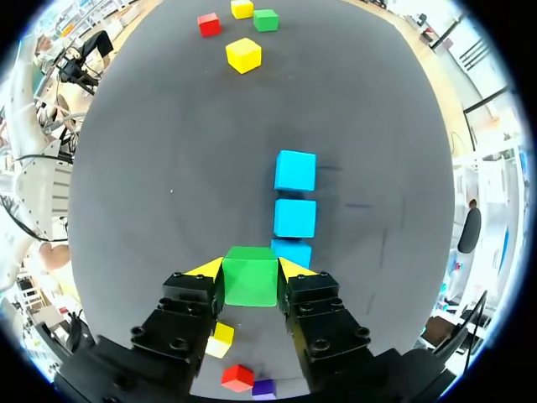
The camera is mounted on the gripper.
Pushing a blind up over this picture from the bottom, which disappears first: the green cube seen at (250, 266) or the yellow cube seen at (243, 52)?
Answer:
the green cube
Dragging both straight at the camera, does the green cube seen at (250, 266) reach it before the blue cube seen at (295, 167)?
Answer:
yes
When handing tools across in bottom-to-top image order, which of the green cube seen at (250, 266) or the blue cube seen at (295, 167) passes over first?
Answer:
the green cube
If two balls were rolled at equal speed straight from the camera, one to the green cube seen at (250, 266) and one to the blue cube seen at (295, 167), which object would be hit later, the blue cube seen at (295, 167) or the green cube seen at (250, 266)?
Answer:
the blue cube
